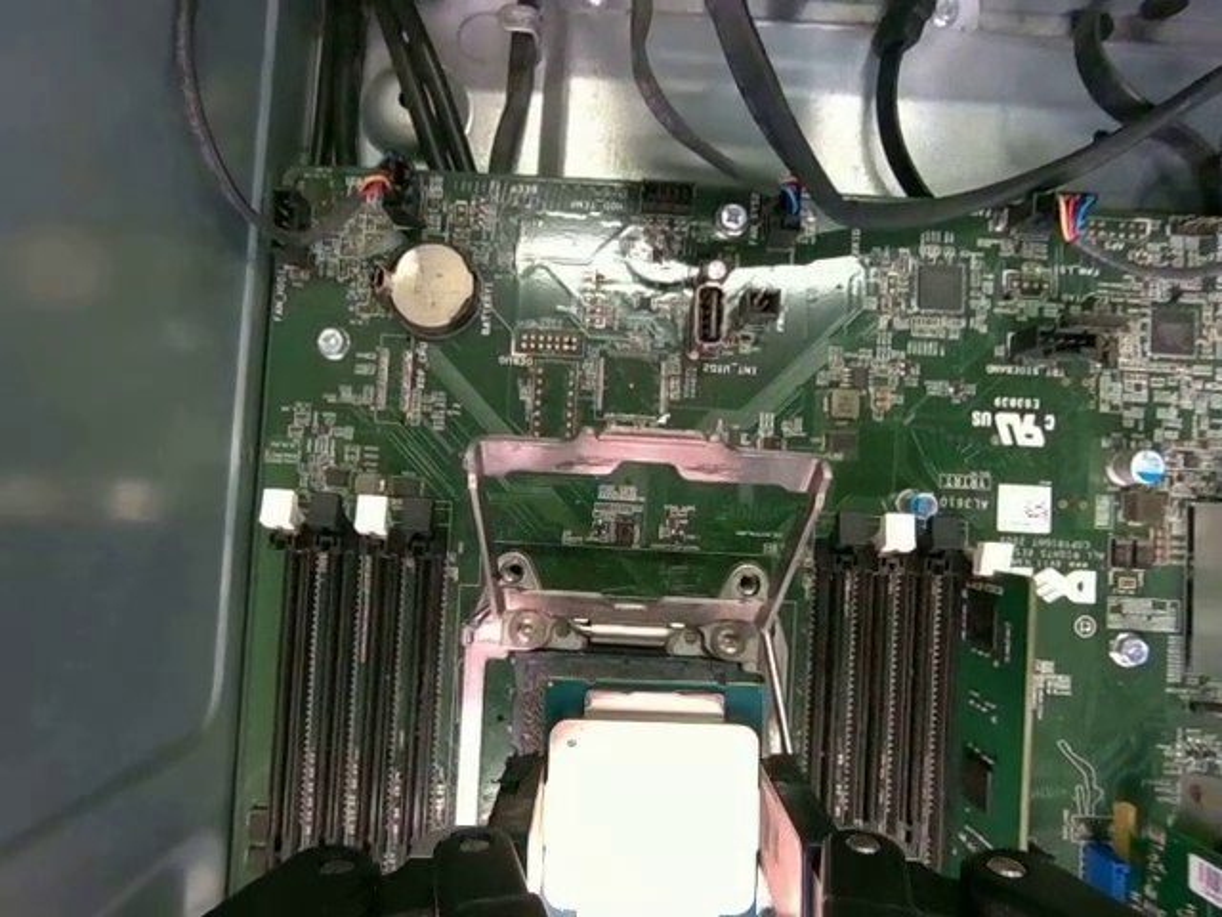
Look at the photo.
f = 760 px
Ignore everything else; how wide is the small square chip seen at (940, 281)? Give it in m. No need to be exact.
0.01 meters
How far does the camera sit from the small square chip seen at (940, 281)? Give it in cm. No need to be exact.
18 centimeters
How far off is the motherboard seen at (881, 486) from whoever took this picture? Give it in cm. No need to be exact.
18 centimeters
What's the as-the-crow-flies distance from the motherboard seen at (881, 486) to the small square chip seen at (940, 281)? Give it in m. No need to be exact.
0.05 meters
